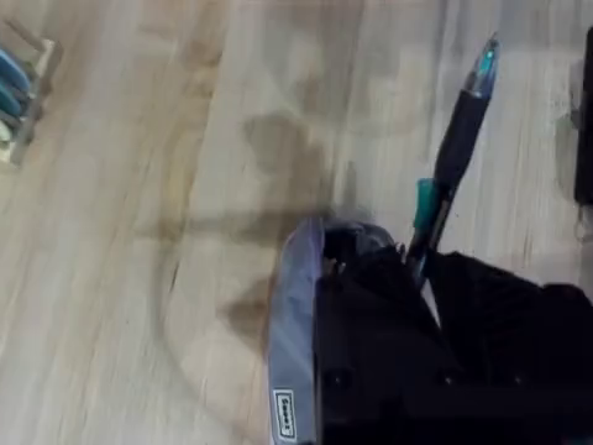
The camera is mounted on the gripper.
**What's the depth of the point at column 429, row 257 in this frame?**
19.5 cm.

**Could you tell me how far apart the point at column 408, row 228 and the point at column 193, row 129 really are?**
23.6 cm.

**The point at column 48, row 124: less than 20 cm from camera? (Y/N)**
N.

